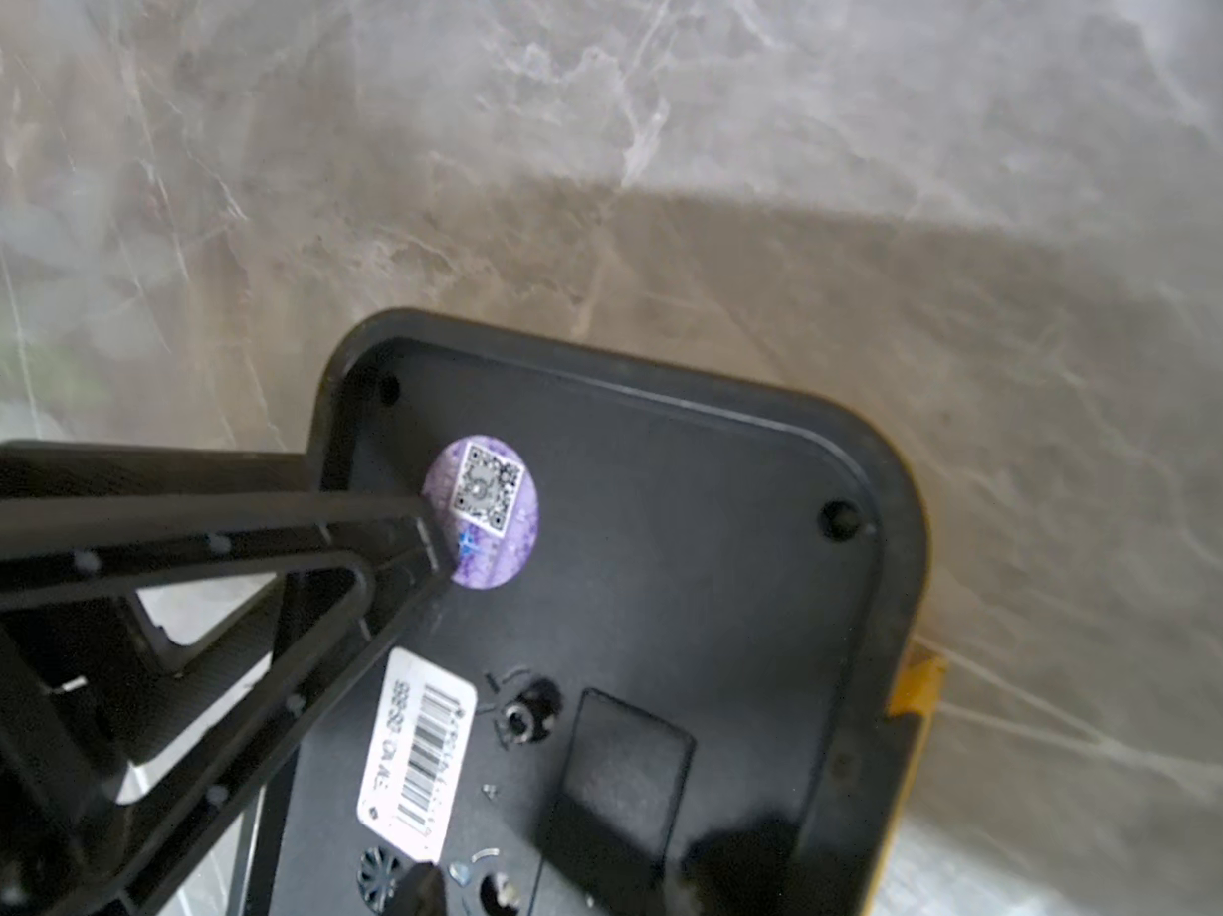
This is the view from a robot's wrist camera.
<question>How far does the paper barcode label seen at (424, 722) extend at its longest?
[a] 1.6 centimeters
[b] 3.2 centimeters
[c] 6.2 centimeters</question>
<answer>b</answer>
